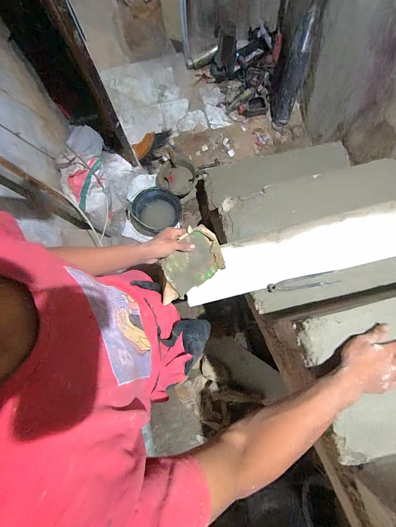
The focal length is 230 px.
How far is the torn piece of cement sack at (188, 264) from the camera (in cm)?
63.5
